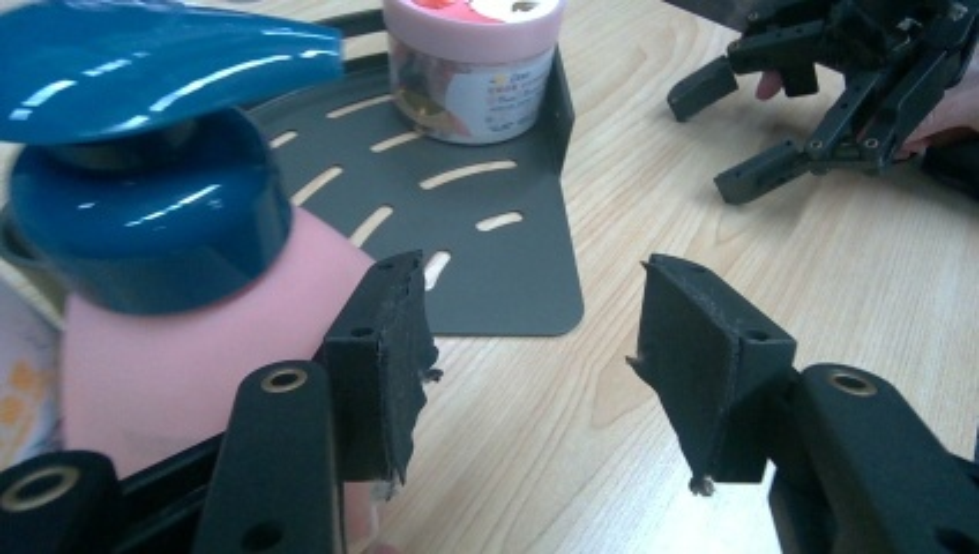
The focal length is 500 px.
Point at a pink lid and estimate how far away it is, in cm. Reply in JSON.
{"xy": [474, 31], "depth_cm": 23.3}
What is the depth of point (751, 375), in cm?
7.3
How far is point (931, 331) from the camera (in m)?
0.24
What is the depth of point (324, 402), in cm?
6.4
